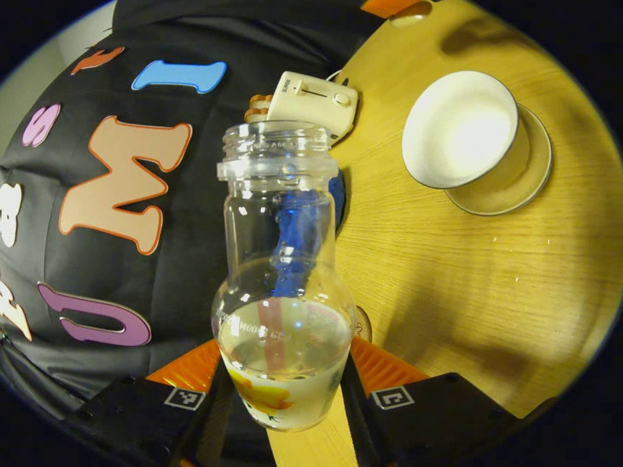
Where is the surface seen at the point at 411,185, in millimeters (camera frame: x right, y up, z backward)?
(103, 55, -216)

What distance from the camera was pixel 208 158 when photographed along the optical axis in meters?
0.483

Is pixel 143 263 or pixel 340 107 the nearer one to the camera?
pixel 340 107

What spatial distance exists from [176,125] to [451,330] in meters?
0.655

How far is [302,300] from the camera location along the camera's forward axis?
0.269ft

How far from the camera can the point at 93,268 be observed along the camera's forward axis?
38.6 cm

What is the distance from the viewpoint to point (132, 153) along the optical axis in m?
0.411

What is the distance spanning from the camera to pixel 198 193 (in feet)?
1.584

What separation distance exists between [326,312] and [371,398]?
0.047 m

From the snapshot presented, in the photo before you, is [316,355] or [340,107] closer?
[316,355]

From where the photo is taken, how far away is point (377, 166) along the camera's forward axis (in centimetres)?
28.7

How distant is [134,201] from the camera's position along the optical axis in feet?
1.401

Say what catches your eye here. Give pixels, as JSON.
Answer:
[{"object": "teacup", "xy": [461, 136]}]

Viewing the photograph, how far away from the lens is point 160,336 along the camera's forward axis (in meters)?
0.461

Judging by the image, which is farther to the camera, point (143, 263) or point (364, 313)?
point (143, 263)

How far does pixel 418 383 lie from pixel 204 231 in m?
0.522

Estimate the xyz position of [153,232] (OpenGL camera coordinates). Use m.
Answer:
(-0.368, 0.004, -0.451)

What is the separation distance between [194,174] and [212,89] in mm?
281
